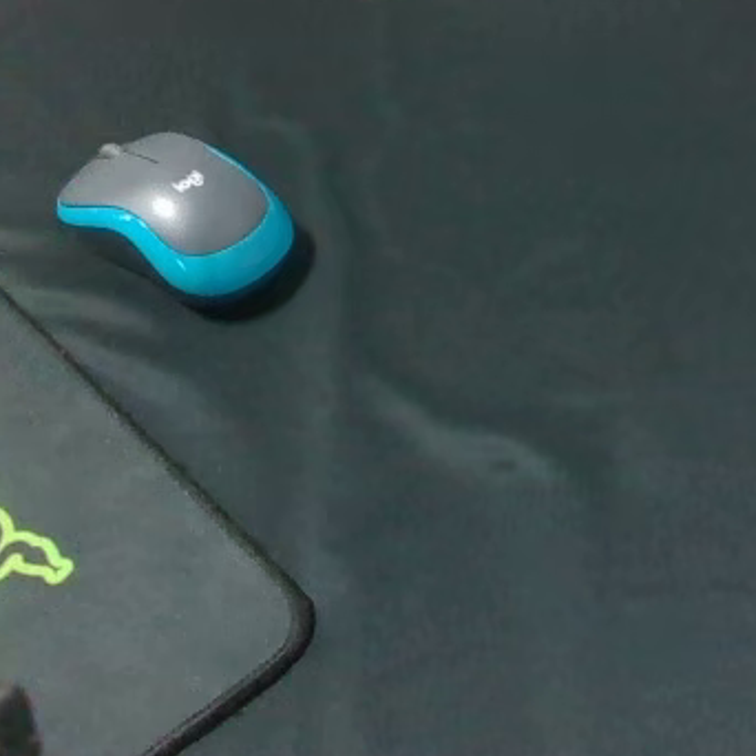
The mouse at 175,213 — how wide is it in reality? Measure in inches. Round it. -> 2 in.
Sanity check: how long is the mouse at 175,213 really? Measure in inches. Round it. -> 3 in.
